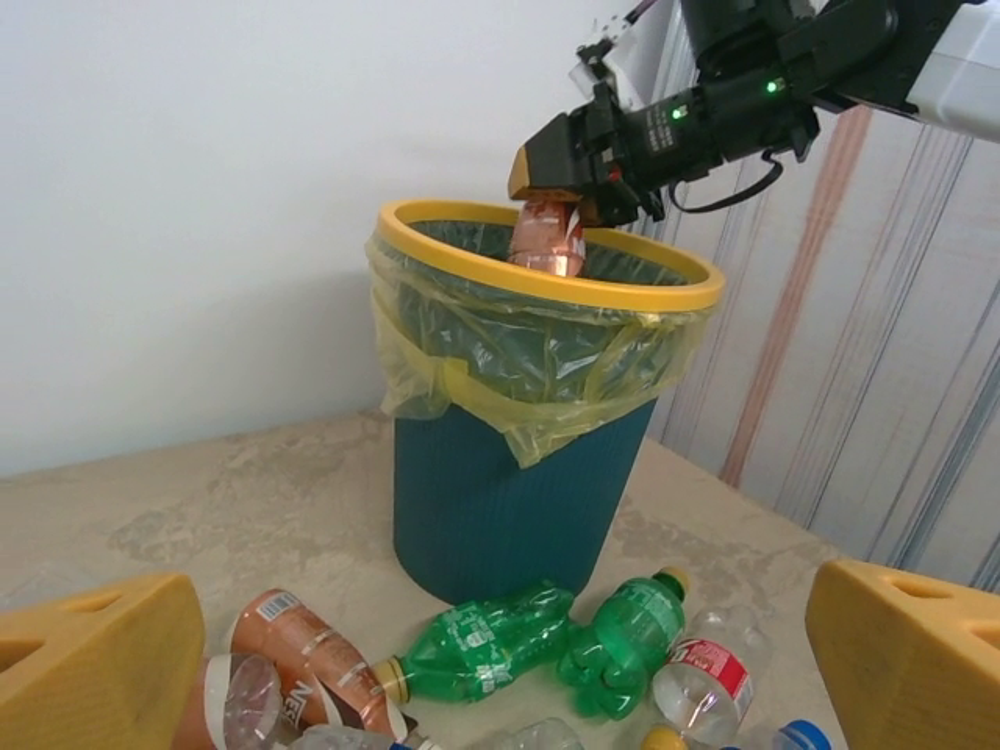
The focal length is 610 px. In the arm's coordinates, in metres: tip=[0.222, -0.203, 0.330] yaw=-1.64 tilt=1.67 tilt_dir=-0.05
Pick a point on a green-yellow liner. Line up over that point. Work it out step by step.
Green-yellow liner: at (469, 336)
Spot straight below the gripper: below the picture
Gap right in the picture ≈ -0.010 m
Gap up in the picture ≈ 0.302 m
Picture right, in the arm's axes = (cos(yaw), sin(yaw)) = (cos(-1.64), sin(-1.64)) = (-0.069, -0.998)
Picture up, in the arm's axes = (-sin(yaw), cos(yaw)) = (0.998, -0.069)
Move = gap right × picture right + gap up × picture up = -0.010 × (-0.069, -0.998) + 0.302 × (0.998, -0.069) = (0.302, -0.011) m
Goal = tip + move = (0.222, -0.203) + (0.302, -0.011) = (0.524, -0.214) m
Length of the move = √(0.302² + (-0.011)²) = 0.302 m
Lined up before the move (within 0.02 m)? 0.302 ≥ 0.02, so no
